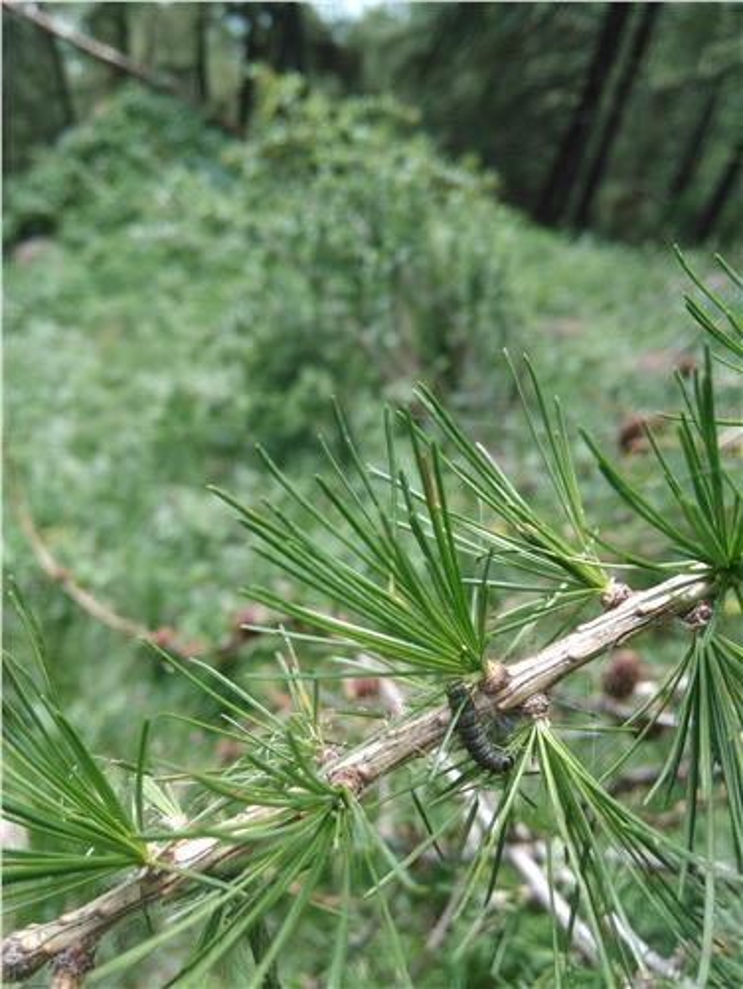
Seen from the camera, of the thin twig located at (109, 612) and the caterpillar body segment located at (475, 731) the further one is the thin twig.
